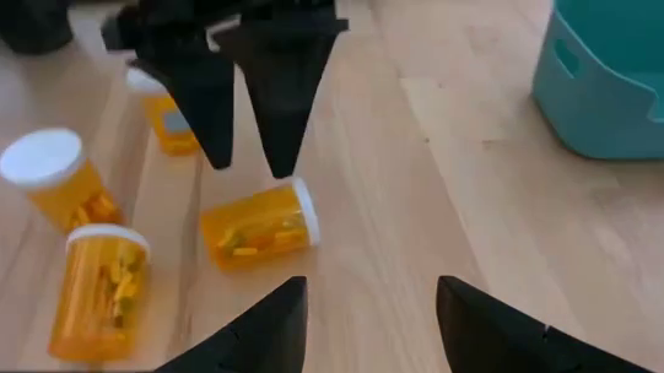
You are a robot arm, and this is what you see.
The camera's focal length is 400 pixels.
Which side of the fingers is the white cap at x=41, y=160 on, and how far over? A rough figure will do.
Left: 0.18 m.
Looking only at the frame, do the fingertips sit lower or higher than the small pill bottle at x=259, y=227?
Lower.
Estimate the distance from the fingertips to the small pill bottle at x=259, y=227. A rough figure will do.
0.15 m.
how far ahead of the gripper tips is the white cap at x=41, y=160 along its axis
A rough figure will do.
0.13 m.
